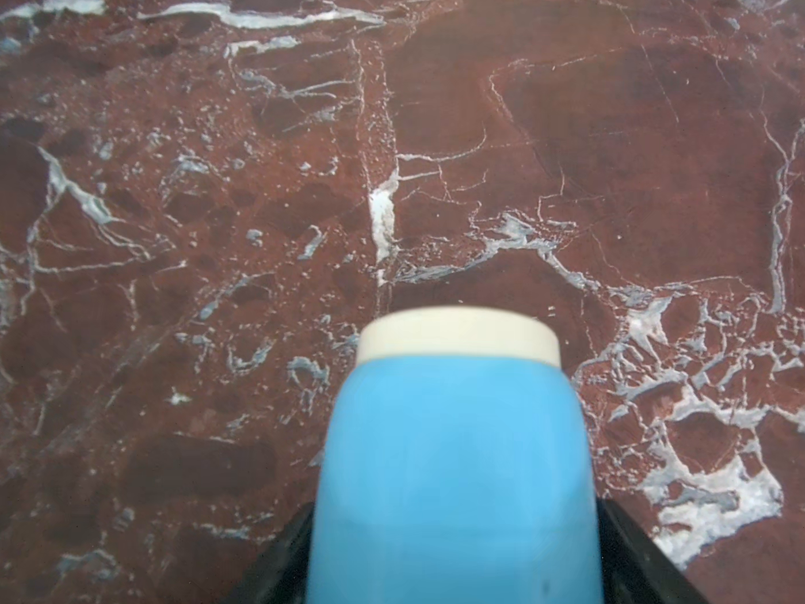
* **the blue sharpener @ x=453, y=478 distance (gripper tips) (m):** 0.038
